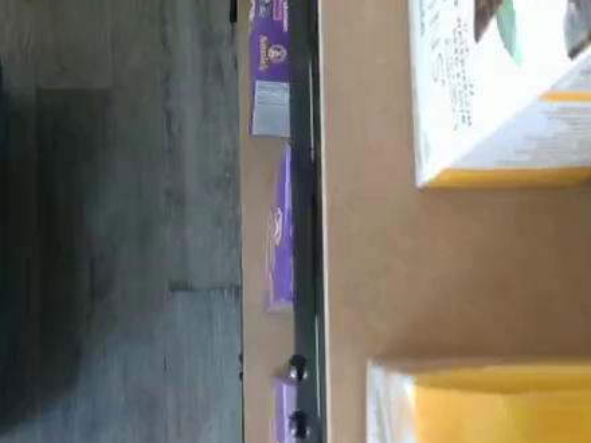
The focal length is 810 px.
Q1. Of the point at <139, 189> and the point at <501, 198>, which lies nearer to the camera?
A1. The point at <501, 198>

Q2. What's the distance from my viewpoint to the point at <297, 211> in cm? Round it.
A2. ~30 cm

Q3. For this photo, is the point at <356, 287> or the point at <77, 423> closer to the camera?
A3. The point at <356, 287>

Q4. Range to the point at <104, 144> in cm? Round it.
A4. ~99 cm

Q5. Give me the range from the camera to the point at <341, 294>. Use cm. Round it.
A5. ~25 cm

Q6. For the log: distance between the point at <104, 144> and the point at <501, 198> in cm? Round it.
A6. ~79 cm

Q7. Could you tell me how far apart the point at <139, 189> and the point at <341, 294> really are in cm? Round it.
A7. ~77 cm

